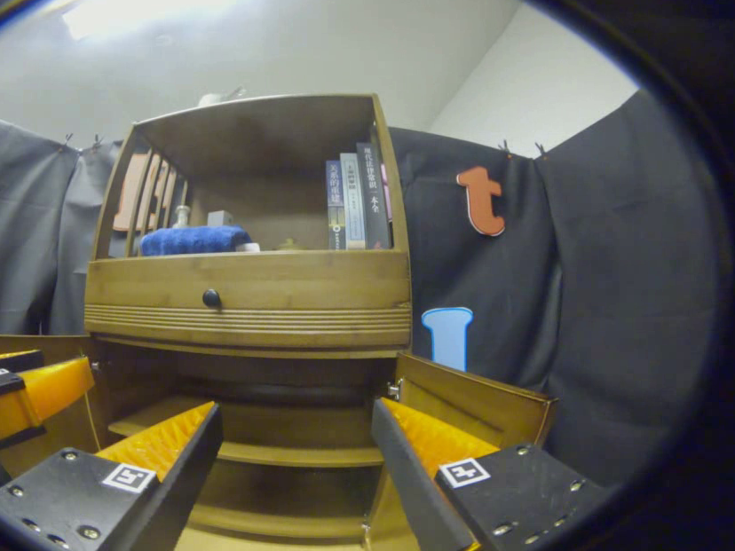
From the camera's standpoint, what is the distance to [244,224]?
67.0cm

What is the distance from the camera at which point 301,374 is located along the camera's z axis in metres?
0.61

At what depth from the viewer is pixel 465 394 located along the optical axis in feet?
0.68

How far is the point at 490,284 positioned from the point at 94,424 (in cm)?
101.9

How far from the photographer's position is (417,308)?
78.7cm

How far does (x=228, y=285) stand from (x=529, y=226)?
3.117 ft

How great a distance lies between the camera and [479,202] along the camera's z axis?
875mm

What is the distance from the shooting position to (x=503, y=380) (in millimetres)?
769

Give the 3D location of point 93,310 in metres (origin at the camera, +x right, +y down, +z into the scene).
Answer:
(-0.400, 0.057, 0.273)

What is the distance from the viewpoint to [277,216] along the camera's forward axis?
2.242ft

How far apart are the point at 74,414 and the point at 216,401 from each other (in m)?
0.36

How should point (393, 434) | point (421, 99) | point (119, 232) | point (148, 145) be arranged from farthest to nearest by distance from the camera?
1. point (421, 99)
2. point (119, 232)
3. point (148, 145)
4. point (393, 434)

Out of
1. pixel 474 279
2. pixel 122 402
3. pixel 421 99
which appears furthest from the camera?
pixel 421 99

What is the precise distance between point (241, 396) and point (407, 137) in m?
1.04

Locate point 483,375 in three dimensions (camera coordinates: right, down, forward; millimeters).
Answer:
(367, 326, 765)

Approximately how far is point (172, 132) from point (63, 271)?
511 mm

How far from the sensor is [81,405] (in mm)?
216

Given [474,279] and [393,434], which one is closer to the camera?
[393,434]

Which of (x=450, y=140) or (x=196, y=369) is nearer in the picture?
(x=196, y=369)

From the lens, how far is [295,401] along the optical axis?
59.7 cm

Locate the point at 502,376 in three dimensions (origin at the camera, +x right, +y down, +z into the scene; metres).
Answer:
(0.443, 0.338, 0.770)

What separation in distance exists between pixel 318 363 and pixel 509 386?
52.3 cm

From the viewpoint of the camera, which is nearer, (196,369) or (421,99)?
(196,369)
